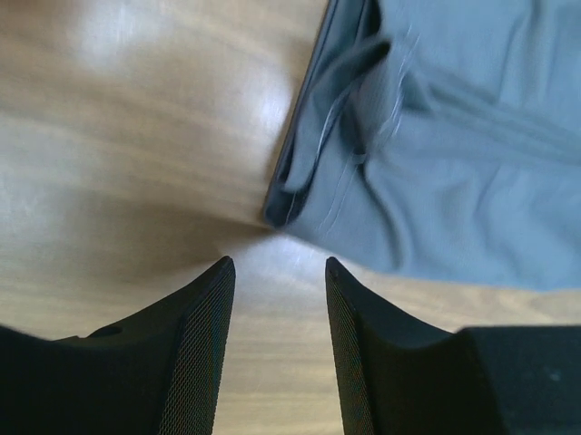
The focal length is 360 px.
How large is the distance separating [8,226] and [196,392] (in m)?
0.091

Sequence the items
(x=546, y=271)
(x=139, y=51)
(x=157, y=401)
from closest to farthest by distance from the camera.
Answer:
1. (x=157, y=401)
2. (x=139, y=51)
3. (x=546, y=271)

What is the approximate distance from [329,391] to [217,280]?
13.6 cm

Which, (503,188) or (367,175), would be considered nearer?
(367,175)

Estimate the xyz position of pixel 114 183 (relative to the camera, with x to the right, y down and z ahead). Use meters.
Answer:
(-0.066, -0.014, 0.131)

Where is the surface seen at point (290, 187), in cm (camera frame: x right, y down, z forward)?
(-0.1, -1.5, 14.9)

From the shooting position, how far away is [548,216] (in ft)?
0.740

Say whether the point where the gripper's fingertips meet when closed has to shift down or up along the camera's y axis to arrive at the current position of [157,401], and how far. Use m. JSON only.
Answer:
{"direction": "down", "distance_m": 0.016}

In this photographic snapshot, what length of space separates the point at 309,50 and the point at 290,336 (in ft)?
0.453

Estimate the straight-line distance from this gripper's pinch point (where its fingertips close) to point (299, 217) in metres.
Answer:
0.022

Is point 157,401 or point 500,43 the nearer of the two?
point 157,401

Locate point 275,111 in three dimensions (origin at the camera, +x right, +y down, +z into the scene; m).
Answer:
(-0.007, -0.045, 0.145)

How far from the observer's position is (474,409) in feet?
0.115

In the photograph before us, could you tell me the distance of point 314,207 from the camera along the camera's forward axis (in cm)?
15.2

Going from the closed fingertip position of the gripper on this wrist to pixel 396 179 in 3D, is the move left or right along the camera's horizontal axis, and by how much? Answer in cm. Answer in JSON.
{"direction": "right", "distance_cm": 5.5}

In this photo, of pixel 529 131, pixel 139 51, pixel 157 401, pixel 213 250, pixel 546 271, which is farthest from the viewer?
pixel 546 271

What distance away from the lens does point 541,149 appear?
200 mm

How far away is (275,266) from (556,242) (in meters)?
0.200

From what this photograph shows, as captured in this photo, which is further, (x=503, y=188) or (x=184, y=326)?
(x=503, y=188)

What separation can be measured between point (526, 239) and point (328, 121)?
0.540 ft

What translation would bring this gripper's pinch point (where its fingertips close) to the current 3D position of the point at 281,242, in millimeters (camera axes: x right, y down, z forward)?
(1, -9, 18)

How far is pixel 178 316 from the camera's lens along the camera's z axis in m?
0.085

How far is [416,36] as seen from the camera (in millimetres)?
144

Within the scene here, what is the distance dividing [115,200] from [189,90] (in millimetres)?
50

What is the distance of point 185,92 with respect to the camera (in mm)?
130

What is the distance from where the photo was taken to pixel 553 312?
0.284 m

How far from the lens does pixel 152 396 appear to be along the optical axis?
0.217ft
